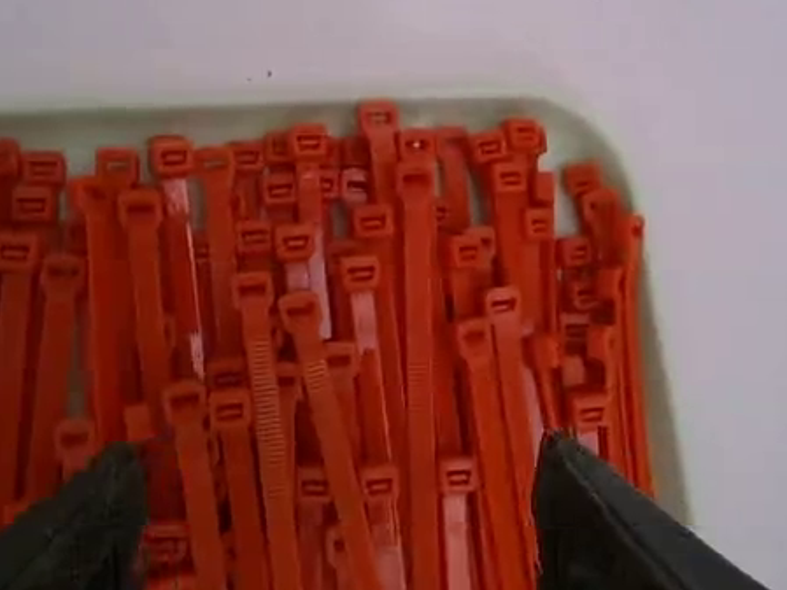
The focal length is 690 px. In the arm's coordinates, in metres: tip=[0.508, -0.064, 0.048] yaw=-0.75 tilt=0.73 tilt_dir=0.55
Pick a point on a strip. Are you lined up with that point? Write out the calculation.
Strip: at (13, 247)
Going straight down, the gripper lands at: (281, 444)
Error right in the picture ≈ -0.058 m
Error up in the picture ≈ 0.042 m
Picture right, in the arm's axes = (cos(yaw), sin(yaw)) = (cos(-0.75), sin(-0.75)) = (0.732, -0.682)
Picture up, in the arm's axes = (-sin(yaw), cos(yaw)) = (0.682, 0.732)
Move = error right × picture right + error up × picture up = -0.058 × (0.732, -0.682) + 0.042 × (0.682, 0.732) = (-0.014, 0.070) m
Target = tip + move = (0.508, -0.064) + (-0.014, 0.070) = (0.494, 0.006) m
Distance to move = √((-0.014)² + 0.070²) = 0.071 m
Lined up (within 0.02 m)? 0.071 ≥ 0.02, so no
